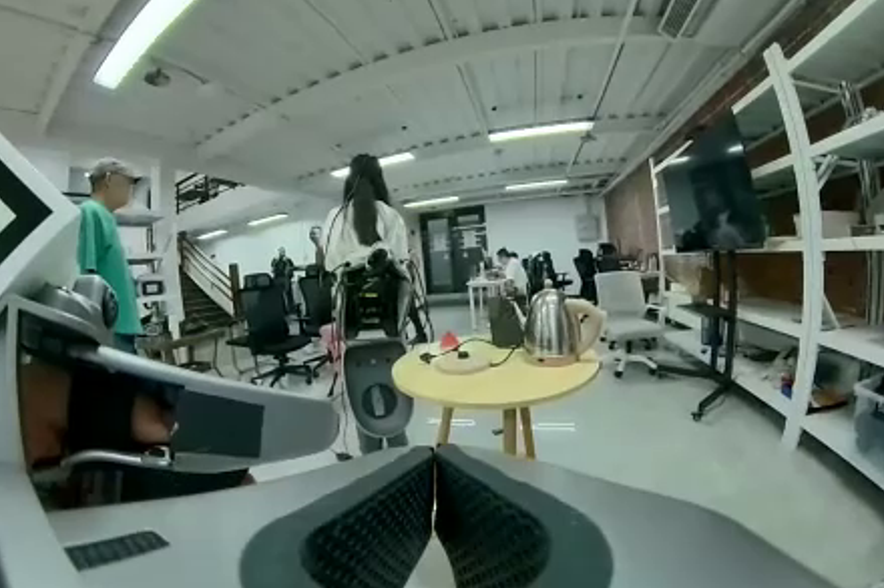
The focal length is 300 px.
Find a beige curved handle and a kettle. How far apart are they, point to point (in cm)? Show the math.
Beige curved handle: at (577, 306), depth: about 73.9 cm
Kettle: at (555, 338), depth: about 75.4 cm
Gap across the image: about 10.0 cm
Depth gap = 75.4 - 73.9 = 1.5 cm
Total distance = sqrt(gap across the image^2 + depth gap^2) = sqrt(10.0^2 + 1.5^2) = 10.1 cm
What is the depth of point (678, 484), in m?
1.00
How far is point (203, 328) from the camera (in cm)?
243.1
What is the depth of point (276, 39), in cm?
176.6
